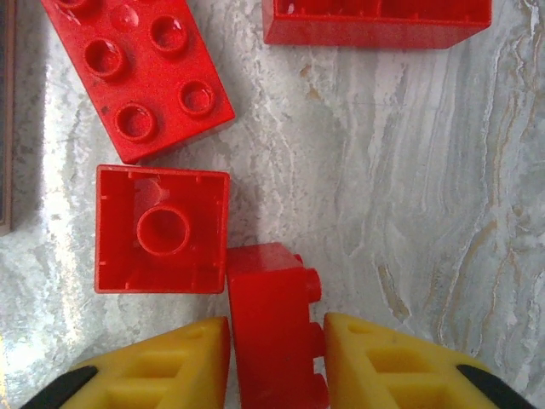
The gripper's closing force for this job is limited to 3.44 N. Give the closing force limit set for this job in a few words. 3.44 N
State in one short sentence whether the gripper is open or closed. The gripper is partly open, with its jaws on either side of a red brick.
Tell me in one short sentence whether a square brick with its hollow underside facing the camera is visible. Yes, a square brick shows its hollow underside to the camera.
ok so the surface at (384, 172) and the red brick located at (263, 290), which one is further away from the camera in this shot The surface at (384, 172).
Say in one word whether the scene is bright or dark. Bright
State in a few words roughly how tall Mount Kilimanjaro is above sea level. About 5,895 metres
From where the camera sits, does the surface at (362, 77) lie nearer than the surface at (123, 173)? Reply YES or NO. NO.
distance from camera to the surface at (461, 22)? About 3.6 in.
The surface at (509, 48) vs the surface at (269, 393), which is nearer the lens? The surface at (269, 393).
